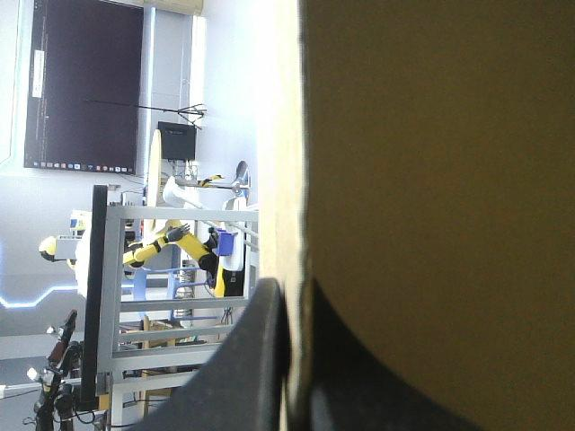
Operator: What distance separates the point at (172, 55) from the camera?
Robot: 5.98 m
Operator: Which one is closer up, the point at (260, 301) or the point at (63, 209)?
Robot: the point at (260, 301)
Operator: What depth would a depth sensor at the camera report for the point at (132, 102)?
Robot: 5.73 m
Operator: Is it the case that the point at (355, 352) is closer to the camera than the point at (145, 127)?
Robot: yes
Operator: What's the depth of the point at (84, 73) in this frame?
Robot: 5.57 m
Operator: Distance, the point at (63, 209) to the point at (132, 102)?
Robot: 1.57 m
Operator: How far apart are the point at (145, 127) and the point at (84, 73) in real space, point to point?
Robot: 0.96 m
